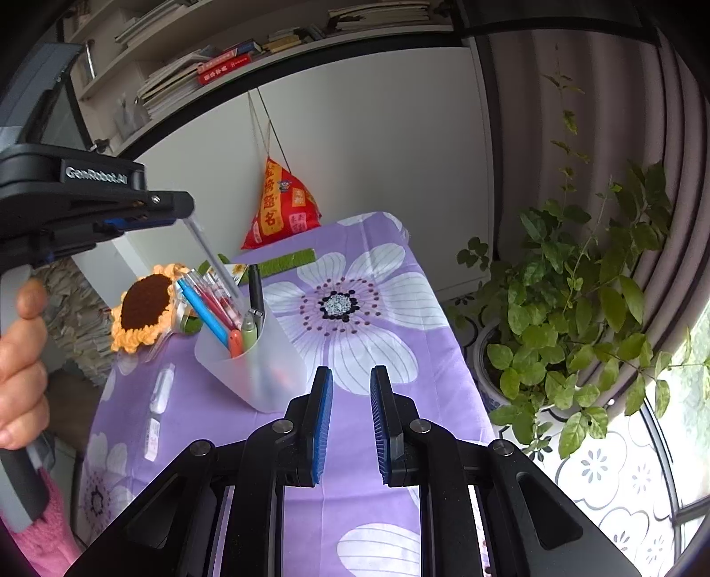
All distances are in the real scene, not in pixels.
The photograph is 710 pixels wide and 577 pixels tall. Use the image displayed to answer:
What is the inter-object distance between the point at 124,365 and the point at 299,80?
2.224ft

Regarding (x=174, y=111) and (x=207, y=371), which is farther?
(x=174, y=111)

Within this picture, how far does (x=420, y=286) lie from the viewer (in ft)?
1.031

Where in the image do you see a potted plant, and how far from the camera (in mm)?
[577, 319], 350 mm

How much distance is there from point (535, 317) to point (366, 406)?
1.044ft

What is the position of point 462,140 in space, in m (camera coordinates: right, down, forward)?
(0.283, -0.420, 0.573)

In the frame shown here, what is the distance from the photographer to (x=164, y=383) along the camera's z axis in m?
0.293

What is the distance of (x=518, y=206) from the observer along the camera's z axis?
2.193 feet

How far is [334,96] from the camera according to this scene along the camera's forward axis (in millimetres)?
479

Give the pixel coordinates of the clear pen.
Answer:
[213, 262]

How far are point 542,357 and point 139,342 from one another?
2.249ft

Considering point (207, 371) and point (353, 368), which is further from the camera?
point (207, 371)

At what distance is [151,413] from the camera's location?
10.82 inches

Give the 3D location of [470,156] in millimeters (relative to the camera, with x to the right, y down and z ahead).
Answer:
(314, -392, 605)

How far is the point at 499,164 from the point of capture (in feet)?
2.095

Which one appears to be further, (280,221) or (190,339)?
(280,221)

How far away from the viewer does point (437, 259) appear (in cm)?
82.6

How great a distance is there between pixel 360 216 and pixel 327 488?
0.420 meters

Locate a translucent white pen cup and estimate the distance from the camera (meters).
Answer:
(266,368), 0.203 meters

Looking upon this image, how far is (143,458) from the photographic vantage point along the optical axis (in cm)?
22.4

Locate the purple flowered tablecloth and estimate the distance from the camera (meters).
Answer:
(382,337), 0.277 meters
